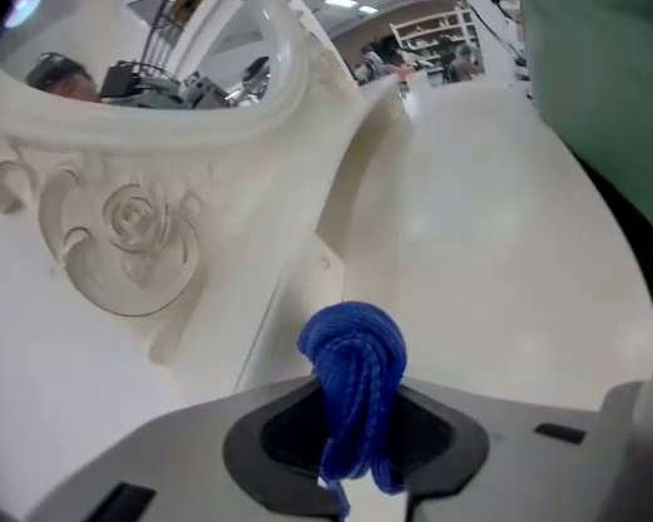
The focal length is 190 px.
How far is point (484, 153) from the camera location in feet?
0.67

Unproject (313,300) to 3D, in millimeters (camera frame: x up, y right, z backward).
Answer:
(-34, -11, -163)

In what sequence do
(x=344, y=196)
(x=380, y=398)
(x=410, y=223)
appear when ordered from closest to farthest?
1. (x=380, y=398)
2. (x=410, y=223)
3. (x=344, y=196)

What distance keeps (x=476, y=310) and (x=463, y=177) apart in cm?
17.9

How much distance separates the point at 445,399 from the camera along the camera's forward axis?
5.9 cm

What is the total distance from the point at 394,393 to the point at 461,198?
0.711 feet

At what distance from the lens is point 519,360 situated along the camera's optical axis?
8.3 centimetres

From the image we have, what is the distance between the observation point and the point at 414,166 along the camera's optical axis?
0.859 ft

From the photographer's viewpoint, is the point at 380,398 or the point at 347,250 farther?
the point at 347,250

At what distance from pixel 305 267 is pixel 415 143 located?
1.026 feet

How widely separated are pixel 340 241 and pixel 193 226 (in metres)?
0.17

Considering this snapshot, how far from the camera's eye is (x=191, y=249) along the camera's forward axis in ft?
0.61

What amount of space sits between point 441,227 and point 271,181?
22.8 centimetres

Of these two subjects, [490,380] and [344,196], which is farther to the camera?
[344,196]

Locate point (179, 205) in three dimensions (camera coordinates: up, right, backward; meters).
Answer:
(0.062, -0.157, -0.179)

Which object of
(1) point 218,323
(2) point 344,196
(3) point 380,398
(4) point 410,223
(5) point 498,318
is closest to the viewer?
(3) point 380,398

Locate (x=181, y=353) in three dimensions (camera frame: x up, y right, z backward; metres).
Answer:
(-0.089, -0.152, -0.158)

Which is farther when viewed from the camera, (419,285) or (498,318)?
(419,285)

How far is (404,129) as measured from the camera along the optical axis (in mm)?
347

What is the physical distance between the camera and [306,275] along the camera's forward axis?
0.531 ft

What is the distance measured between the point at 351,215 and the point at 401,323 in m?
0.17

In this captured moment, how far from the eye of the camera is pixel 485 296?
0.12 metres

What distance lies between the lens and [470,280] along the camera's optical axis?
13.6 centimetres
